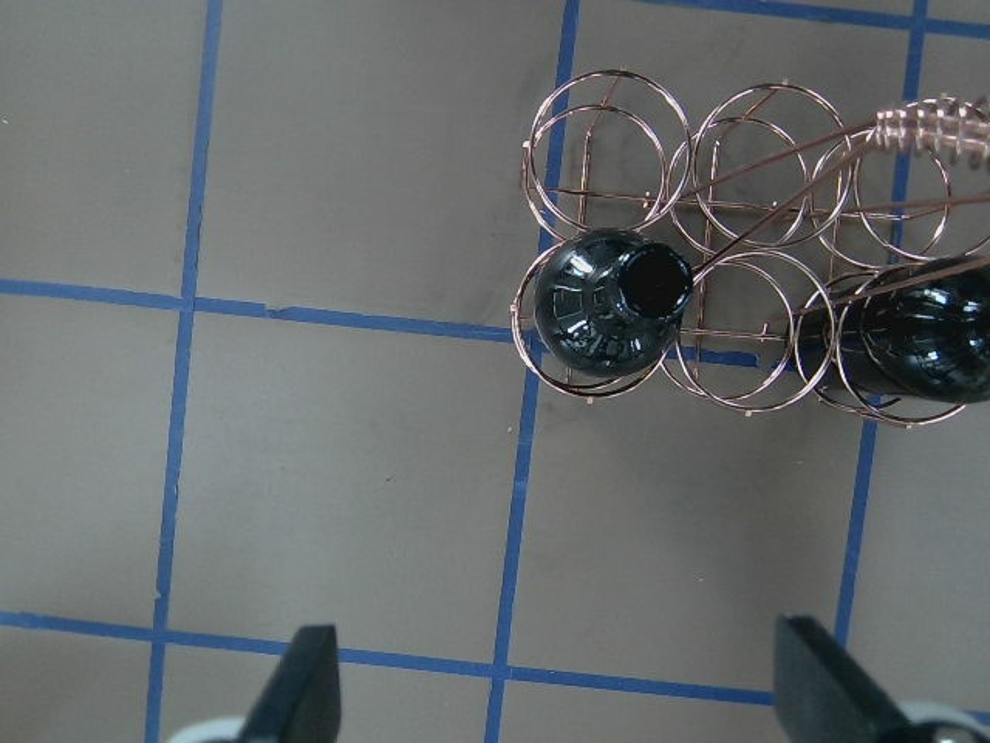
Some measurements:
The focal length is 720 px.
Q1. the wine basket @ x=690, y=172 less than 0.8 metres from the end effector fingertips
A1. Yes.

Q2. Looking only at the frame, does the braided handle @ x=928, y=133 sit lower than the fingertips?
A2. No.

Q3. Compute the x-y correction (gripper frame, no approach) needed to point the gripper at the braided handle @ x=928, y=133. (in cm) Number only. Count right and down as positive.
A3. +9.5, -11.6

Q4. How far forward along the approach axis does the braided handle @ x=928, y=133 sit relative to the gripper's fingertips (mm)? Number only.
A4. 28

